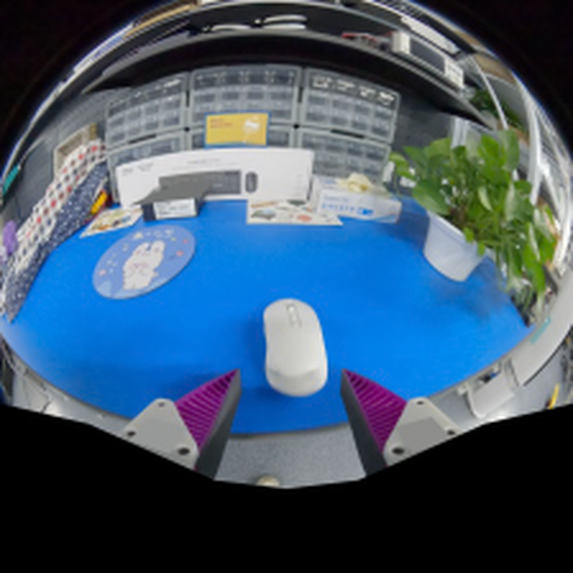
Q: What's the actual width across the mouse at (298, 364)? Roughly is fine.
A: 2in
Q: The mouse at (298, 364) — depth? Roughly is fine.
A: 8in
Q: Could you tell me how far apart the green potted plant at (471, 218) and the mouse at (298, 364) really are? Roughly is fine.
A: 16in
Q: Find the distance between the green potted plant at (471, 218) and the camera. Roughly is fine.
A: 11in
